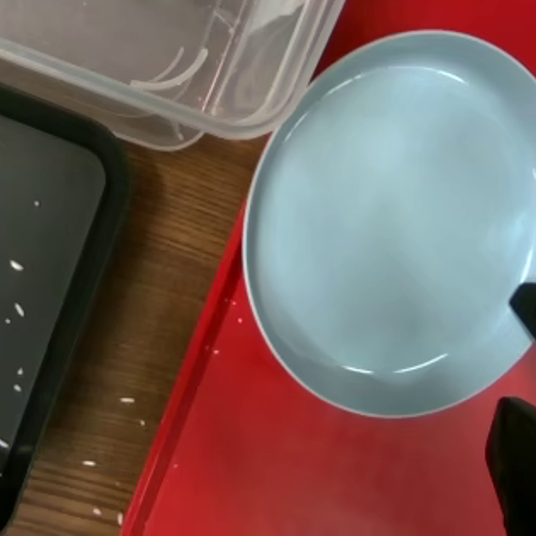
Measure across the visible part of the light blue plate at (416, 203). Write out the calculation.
Real size: about 19.2 cm
Opposite edges: (314, 394), (506, 55)
Apparent size = sqrt((506 - 314)^2 + (394 - 55)^2) = 390 px
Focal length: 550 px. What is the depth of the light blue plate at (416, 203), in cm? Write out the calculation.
Distance = focal length * real size / apparent size = 550 * 19.2 / 390 = 27.1 cm
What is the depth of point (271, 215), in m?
0.269
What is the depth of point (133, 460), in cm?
27.4
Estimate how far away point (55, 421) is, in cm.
26.4
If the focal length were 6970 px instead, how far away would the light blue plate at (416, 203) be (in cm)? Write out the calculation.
Distance = focal length * real size / apparent size = 6970 * 19.2 / 390 = 343.1 cm
